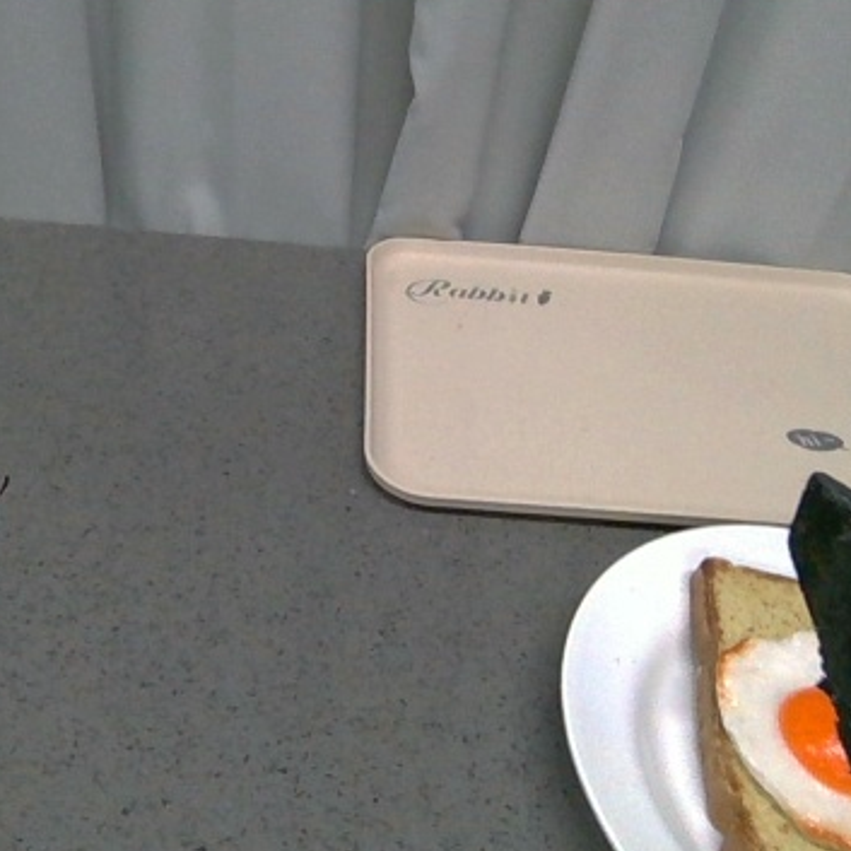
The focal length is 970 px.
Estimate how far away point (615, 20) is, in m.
0.589
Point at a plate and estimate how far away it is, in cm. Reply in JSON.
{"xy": [625, 678], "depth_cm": 38.4}
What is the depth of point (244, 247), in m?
0.705
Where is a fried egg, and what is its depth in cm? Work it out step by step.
Location: (775, 707)
Edges: (755, 640), (827, 842)
Size in the image = sqrt((827 - 755)**2 + (842 - 640)**2) = 214 px
Actual size ~ 7.4 cm
Distance = focal length * actual size / size in the image = 970 * 7.4 / 214 = 33.5 cm
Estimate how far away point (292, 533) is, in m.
0.467
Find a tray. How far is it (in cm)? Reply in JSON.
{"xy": [550, 382], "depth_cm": 58.2}
